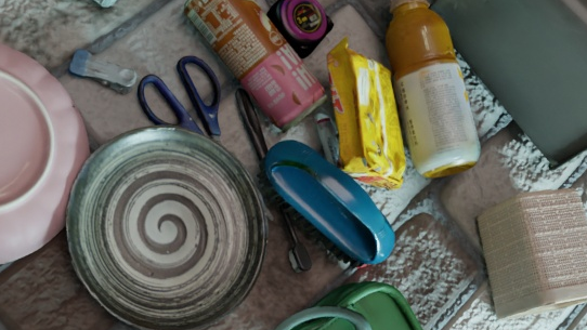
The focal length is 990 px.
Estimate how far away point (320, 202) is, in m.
0.851
